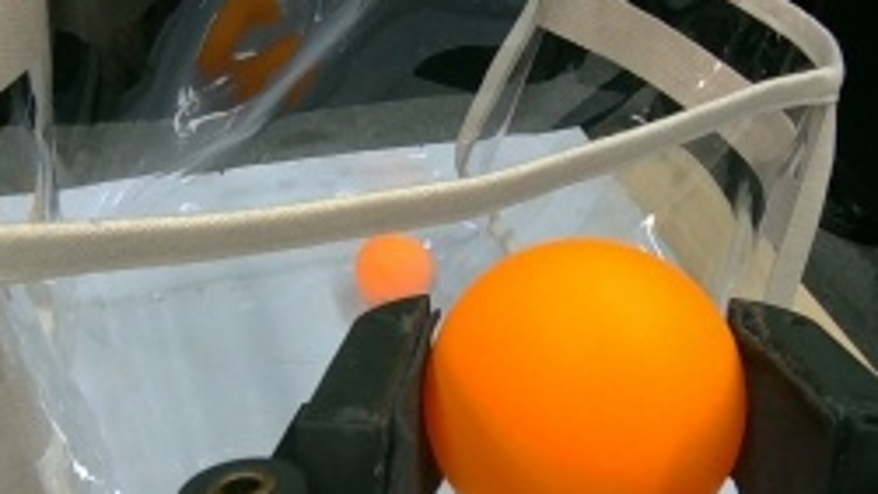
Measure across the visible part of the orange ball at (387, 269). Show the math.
True span ≈ 3.9 cm
Edges: (355, 269), (432, 269)
Span in the image = 432 − 355 = 77 px
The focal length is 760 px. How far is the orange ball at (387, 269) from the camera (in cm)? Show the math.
Distance = focal length × true span ÷ span in the image = 760 × 3.9 ÷ 77 = 38.5 cm
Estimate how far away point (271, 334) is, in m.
0.376
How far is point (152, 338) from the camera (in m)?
0.361
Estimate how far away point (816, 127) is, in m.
0.238
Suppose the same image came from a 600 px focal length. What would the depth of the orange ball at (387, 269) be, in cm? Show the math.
Distance = focal length × true span ÷ span in the image = 600 × 3.9 ÷ 77 = 30.4 cm
